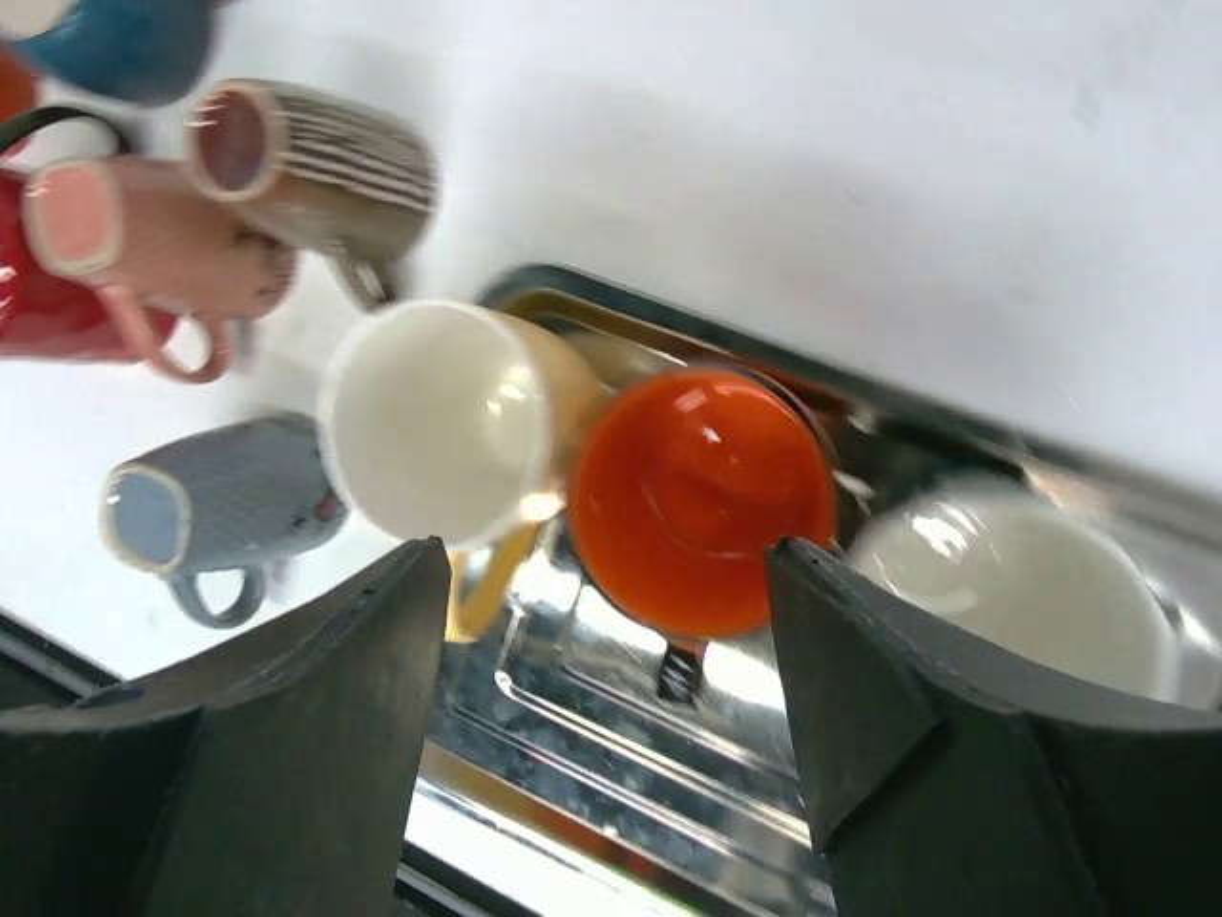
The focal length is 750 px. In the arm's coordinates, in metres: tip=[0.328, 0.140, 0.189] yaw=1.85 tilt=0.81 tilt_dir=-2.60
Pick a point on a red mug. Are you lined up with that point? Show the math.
Red mug: pixel (52, 319)
Spot straight below the gripper: (706, 477)
Offset right in the picture ≈ -0.281 m
Offset up in the picture ≈ 0.064 m
Picture right, in the arm's axes = (cos(yaw), sin(yaw)) = (cos(1.85), sin(1.85)) = (-0.276, 0.961)
Picture up, in the arm's axes = (-sin(yaw), cos(yaw)) = (-0.961, -0.276)
Move = offset right * picture right + offset up * picture up = -0.281 * (-0.276, 0.961) + 0.064 * (-0.961, -0.276) = (0.016, -0.288) m
New position = tip + move = (0.328, 0.140) + (0.016, -0.288) = (0.344, -0.148) m
Distance to move = sqrt(0.016^2 + (-0.288)^2) = 0.288 m
Lined up (within 0.02 m)? 0.288 >= 0.02, so no
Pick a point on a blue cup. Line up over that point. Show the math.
Blue cup: pixel (138, 52)
Spot straight below the gripper: (706, 477)
Offset right in the picture ≈ -0.250 m
Offset up in the picture ≈ 0.181 m
Picture right, in the arm's axes = (cos(yaw), sin(yaw)) = (cos(1.85), sin(1.85)) = (-0.276, 0.961)
Picture up, in the arm's axes = (-sin(yaw), cos(yaw)) = (-0.961, -0.276)
Move = offset right * picture right + offset up * picture up = -0.250 * (-0.276, 0.961) + 0.181 * (-0.961, -0.276) = (-0.105, -0.290) m
New position = tip + move = (0.328, 0.140) + (-0.105, -0.290) = (0.223, -0.150) m
Distance to move = sqrt((-0.105)^2 + (-0.290)^2) = 0.308 m
Already lined up (within 0.02 m)? 0.308 >= 0.02, so no
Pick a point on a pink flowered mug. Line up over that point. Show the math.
Pink flowered mug: pixel (121, 224)
Spot straight below the gripper: (706, 477)
Offset right in the picture ≈ -0.213 m
Offset up in the picture ≈ 0.095 m
Picture right, in the arm's axes = (cos(yaw), sin(yaw)) = (cos(1.85), sin(1.85)) = (-0.276, 0.961)
Picture up, in the arm's axes = (-sin(yaw), cos(yaw)) = (-0.961, -0.276)
Move = offset right * picture right + offset up * picture up = -0.213 * (-0.276, 0.961) + 0.095 * (-0.961, -0.276) = (-0.033, -0.231) m
New position = tip + move = (0.328, 0.140) + (-0.033, -0.231) = (0.295, -0.091) m
Distance to move = sqrt((-0.033)^2 + (-0.231)^2) = 0.233 m
Already lined up (within 0.02 m)? 0.233 >= 0.02, so no
